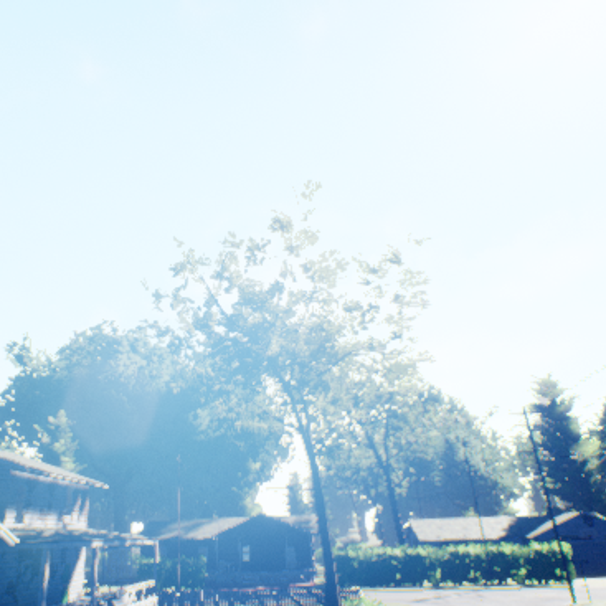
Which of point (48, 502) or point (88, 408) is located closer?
point (48, 502)

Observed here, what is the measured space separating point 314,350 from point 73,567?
2091 cm

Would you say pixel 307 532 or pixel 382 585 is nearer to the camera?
pixel 382 585

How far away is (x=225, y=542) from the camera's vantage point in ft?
198

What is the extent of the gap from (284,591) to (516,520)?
42.7m

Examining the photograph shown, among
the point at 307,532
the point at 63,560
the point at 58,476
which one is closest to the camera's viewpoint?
the point at 58,476

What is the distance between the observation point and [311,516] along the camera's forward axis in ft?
215

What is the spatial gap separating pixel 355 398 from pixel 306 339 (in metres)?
30.7

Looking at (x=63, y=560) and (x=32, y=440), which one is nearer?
(x=63, y=560)

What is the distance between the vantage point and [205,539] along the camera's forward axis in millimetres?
60588

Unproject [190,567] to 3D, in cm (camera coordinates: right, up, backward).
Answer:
(-1102, -2528, -4887)

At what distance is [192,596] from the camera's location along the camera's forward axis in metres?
33.6

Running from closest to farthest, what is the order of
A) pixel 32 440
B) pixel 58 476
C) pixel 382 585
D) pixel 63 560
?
pixel 58 476 < pixel 63 560 < pixel 382 585 < pixel 32 440

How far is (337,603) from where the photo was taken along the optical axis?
3068cm

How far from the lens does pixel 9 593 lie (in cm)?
2440

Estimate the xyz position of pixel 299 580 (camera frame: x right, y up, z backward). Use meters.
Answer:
(-0.86, -28.66, -54.57)

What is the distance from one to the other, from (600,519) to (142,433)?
55.7 metres

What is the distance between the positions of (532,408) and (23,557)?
72751 mm

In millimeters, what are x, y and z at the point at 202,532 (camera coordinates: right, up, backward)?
(-12366, -27362, -61081)

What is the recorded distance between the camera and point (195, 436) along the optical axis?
73927mm

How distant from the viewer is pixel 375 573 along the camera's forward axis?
4851 centimetres

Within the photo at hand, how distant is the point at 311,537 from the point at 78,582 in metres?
33.5

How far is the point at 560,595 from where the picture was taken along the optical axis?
3976cm
